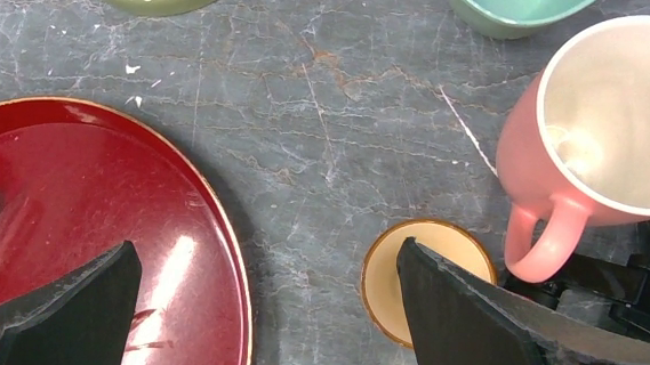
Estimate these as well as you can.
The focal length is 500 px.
Operator: Going by the photo, to move the red plate at pixel (98, 184) to where the pink mug at pixel (630, 144) is, would you go right or left? Return JSON.
Robot: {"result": "right"}
Operator: Does forward motion of 5 centimeters put the gripper's fingertips on the far side of the point level with the pink mug at pixel (630, 144)? Return JSON.
Robot: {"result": false}
Operator: Would the gripper's fingertips be past the red plate at pixel (98, 184) after a 6 centimeters push forward? Return JSON.
Robot: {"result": false}
